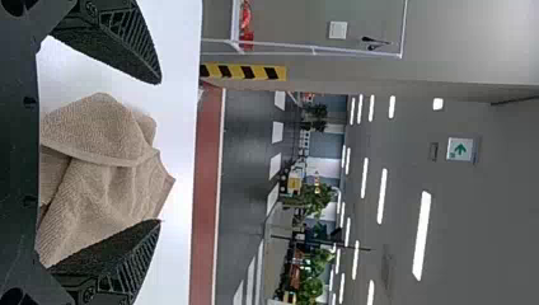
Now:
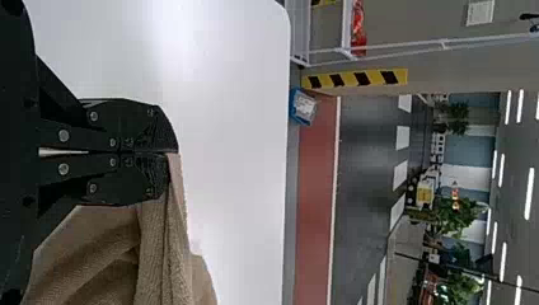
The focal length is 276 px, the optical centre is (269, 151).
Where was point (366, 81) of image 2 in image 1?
[251, 75]
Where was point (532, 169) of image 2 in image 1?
[366, 159]
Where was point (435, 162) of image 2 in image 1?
[302, 155]
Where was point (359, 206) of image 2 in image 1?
[241, 194]
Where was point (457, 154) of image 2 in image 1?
[317, 148]
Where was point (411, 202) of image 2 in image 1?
[283, 190]
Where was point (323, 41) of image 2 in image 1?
[214, 31]
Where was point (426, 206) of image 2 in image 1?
[295, 193]
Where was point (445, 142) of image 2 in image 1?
[310, 138]
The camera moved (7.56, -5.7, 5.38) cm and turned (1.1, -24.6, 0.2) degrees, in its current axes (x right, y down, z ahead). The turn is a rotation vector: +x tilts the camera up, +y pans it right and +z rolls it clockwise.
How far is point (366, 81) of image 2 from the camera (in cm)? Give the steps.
Same point in image 1: (251, 75)
Lens distortion: small
With the camera's turn undone = (251, 75) rotated by (-1.1, 24.6, -0.2) degrees = (374, 76)
Shift in x = 374 - 366 = 8 px, too small to triangulate
Depth by eye: about 200.5 cm
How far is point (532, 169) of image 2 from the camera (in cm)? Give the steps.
Same point in image 1: (366, 159)
Lens distortion: small
With the camera's turn undone = (366, 159) rotated by (-1.1, 24.6, -0.2) degrees = (535, 167)
Shift in x = 535 - 532 = 3 px, too small to triangulate
Depth by eye: about 657.3 cm
